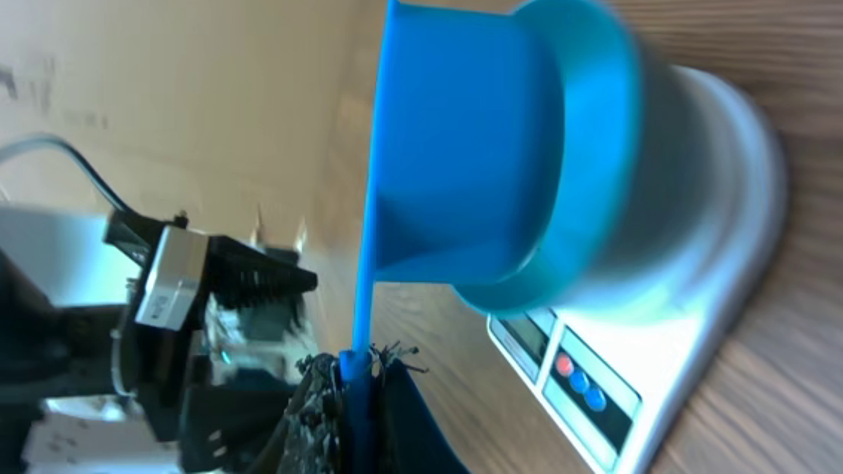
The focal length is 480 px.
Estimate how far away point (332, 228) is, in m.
0.91
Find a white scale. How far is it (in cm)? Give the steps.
Pixel: (622, 357)
Edge pixels: (551, 415), (766, 126)
Span in the image = sqrt((766 - 551)^2 + (415 - 126)^2) = 360 px
Real span ≈ 20.1 cm
Distance = focal length * real span / span in the image = 480 * 20.1 / 360 = 26.8 cm
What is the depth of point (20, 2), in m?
0.80
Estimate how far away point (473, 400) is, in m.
0.41
